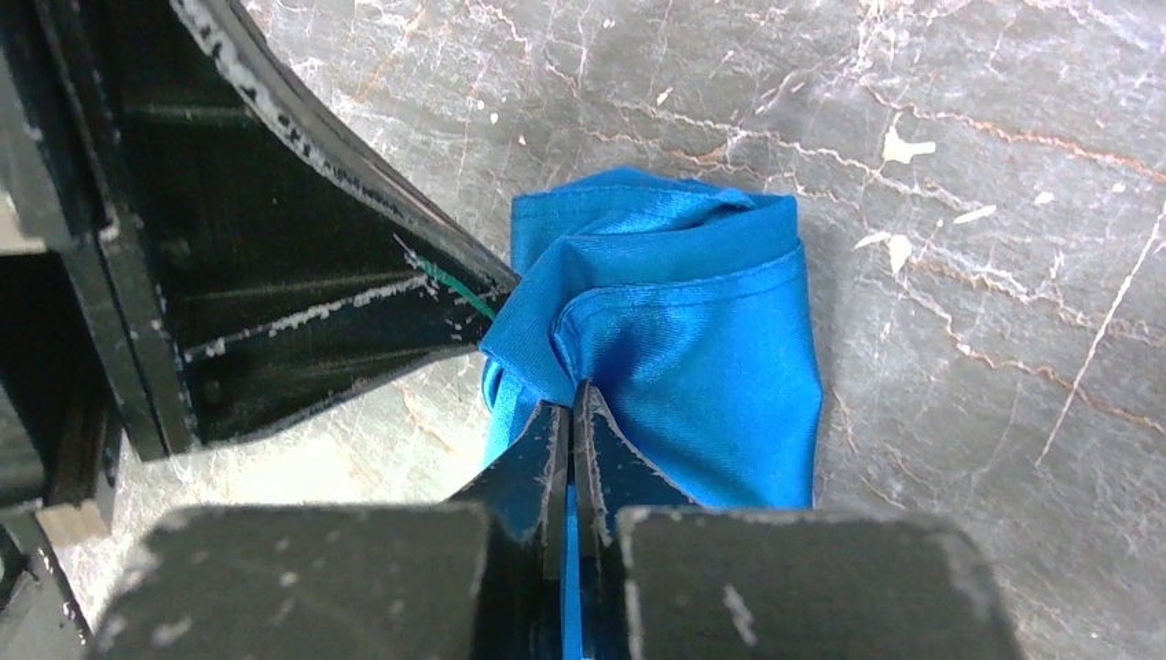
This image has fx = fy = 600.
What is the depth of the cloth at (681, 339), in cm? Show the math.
Physical size ≈ 7.4 cm
Edge pixels: (502, 308), (816, 363)
Apparent size = sqrt((816 - 502)^2 + (363 - 308)^2) = 319 px
Distance = focal length * physical size / apparent size = 600 * 7.4 / 319 = 13.9 cm
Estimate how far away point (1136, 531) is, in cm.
12.2
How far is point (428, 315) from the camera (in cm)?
13.3
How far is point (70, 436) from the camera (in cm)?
8.9
